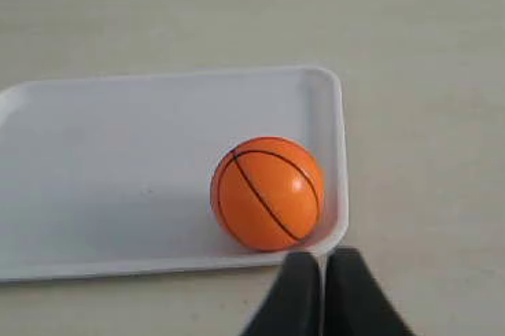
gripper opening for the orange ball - 58 mm
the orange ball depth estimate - 334 mm
